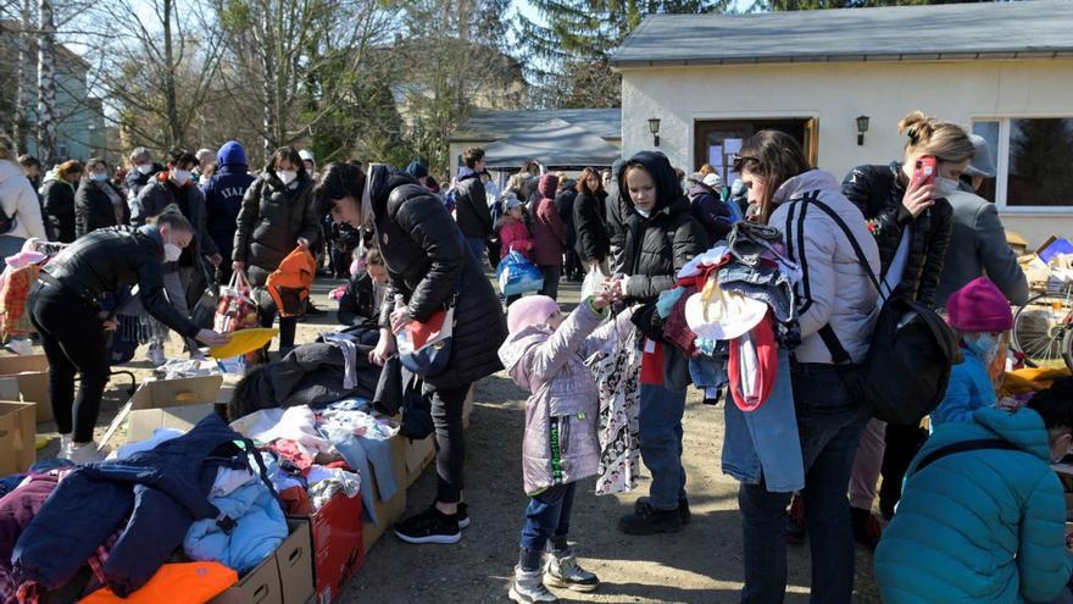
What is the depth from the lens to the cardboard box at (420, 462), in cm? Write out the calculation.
Edge pixels: (409, 441), (413, 483)
True span parallel to the image plane ≈ 22.4 cm
Apparent span = √((413 − 409)² + (483 − 441)²) = 42 px
Focal length ≈ 800 px
Distance = focal length × true span / apparent span = 800 × 22.4 / 42 = 426.7 cm
